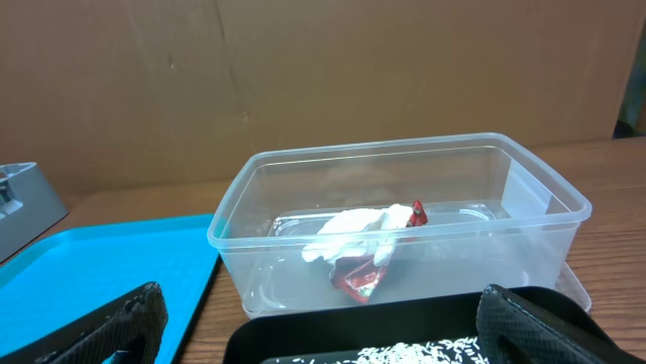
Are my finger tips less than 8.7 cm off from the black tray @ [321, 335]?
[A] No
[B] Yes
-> [A] No
